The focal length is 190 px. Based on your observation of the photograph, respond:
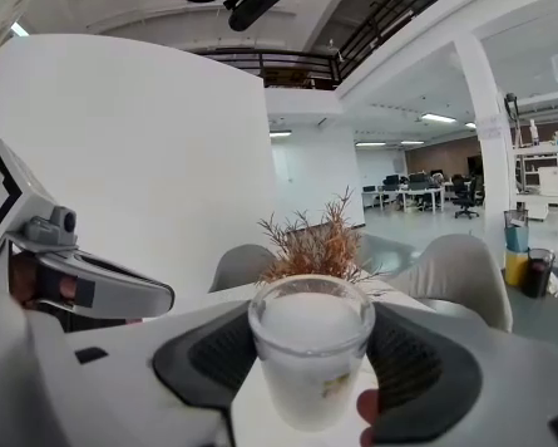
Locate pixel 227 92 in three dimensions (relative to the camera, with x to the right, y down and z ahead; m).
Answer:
(-0.403, -0.945, 1.214)

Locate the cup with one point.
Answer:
(310, 379)

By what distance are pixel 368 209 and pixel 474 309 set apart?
208.37 inches

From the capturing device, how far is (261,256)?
0.994m

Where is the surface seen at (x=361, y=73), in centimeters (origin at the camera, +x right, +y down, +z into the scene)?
(118.2, -228.0, 220.9)

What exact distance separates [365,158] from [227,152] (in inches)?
183.85

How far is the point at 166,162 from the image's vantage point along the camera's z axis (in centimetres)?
100.0

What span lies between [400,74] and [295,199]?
3276 millimetres

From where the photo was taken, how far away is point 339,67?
3.054 m

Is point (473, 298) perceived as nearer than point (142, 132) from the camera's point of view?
Yes

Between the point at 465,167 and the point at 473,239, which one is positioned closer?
the point at 473,239

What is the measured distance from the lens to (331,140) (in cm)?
443.2

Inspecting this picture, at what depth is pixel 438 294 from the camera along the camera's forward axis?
574mm

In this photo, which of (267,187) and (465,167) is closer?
(267,187)

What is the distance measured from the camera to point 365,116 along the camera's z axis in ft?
11.109

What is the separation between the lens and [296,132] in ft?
14.057

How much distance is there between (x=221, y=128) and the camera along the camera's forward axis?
47.12 inches

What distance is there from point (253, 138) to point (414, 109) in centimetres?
405.5
